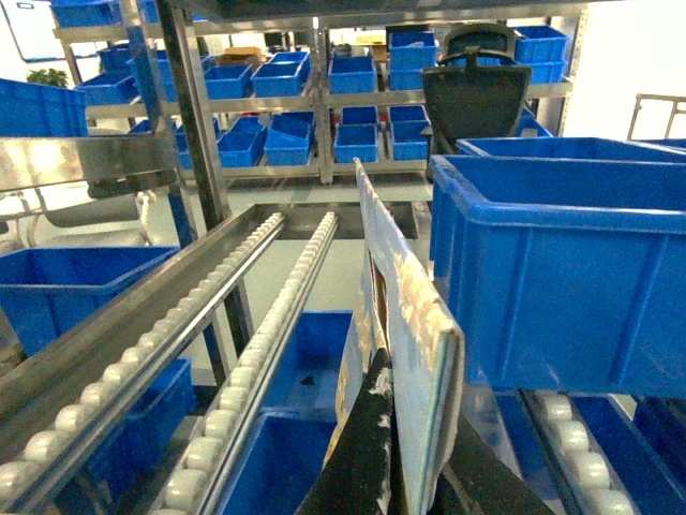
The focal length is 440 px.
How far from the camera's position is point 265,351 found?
0.549m

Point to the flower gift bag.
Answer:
[403, 321]

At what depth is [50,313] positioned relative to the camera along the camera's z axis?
3.460 ft

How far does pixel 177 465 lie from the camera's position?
0.380m

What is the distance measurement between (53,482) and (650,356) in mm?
534

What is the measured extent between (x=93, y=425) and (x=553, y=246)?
1.513 ft

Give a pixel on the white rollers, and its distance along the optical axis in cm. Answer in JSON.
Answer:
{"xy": [257, 343], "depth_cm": 56.0}

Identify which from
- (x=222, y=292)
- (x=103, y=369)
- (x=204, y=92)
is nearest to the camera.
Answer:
(x=103, y=369)

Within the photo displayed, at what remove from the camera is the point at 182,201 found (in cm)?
99.1

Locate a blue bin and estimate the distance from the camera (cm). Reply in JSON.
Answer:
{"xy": [557, 269], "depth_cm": 35.2}

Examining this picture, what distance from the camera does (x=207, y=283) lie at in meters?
0.745

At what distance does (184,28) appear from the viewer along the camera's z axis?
0.844 metres

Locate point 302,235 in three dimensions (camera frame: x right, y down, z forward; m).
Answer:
(-0.130, -0.082, 1.126)

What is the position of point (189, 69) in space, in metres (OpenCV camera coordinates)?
(-0.329, -0.398, 0.863)

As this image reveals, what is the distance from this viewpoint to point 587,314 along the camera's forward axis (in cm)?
36.6

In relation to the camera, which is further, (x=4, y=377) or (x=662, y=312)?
(x=4, y=377)

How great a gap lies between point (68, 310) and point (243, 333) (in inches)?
16.68

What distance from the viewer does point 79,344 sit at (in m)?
0.533

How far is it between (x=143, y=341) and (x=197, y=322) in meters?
0.101

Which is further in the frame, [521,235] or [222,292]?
[222,292]
